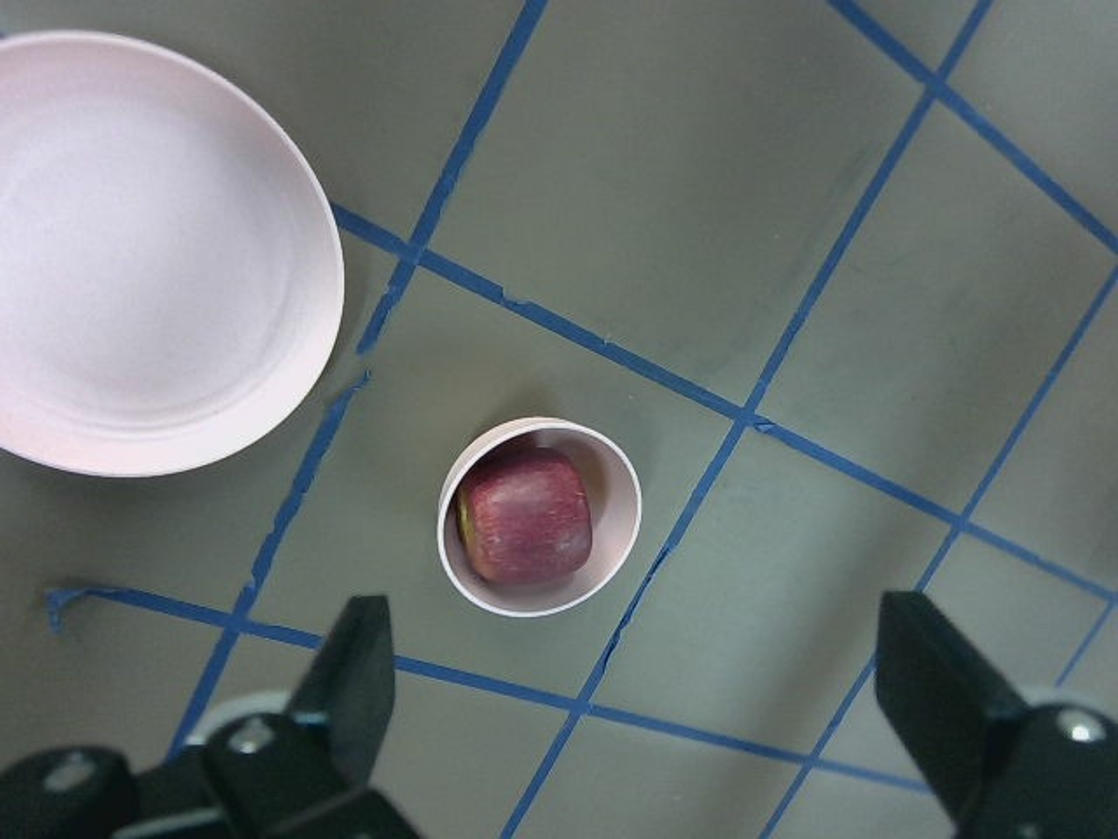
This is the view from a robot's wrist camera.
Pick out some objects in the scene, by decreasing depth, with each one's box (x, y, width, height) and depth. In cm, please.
1. small pink bowl: [437, 418, 204, 199], 48.4 cm
2. red apple: [456, 447, 136, 137], 44.2 cm

